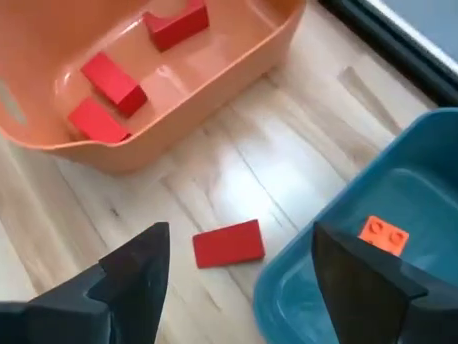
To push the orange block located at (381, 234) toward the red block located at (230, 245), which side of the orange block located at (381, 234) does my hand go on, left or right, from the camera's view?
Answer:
Right
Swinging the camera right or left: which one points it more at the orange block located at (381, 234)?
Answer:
Right
